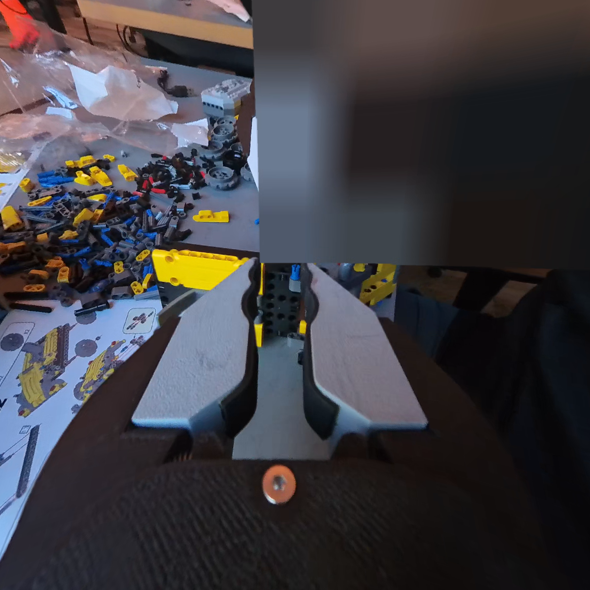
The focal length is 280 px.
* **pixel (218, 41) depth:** 21.9 inches
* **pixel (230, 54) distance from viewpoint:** 23.4 inches
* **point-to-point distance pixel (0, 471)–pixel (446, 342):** 15.2 inches
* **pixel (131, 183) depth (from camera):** 12.9 inches
